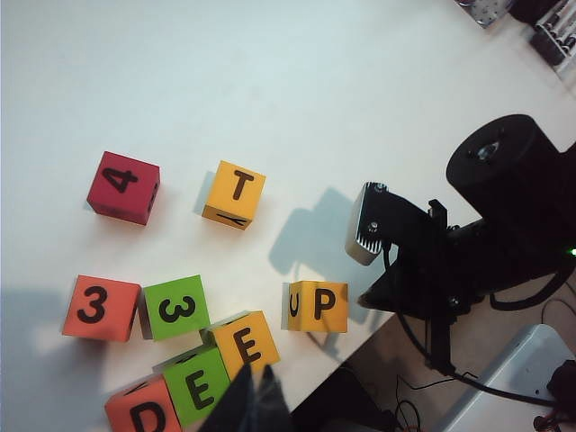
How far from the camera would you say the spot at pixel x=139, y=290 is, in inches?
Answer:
Somewhere near 14.9 in.
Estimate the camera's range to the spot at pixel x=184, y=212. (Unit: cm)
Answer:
The spot at pixel x=184, y=212 sits about 44.4 cm away.
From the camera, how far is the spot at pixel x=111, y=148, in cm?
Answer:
Its depth is about 43.6 cm.
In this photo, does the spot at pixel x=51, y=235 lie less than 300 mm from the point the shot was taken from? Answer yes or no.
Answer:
no
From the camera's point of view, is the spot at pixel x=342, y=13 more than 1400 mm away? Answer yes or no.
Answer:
no
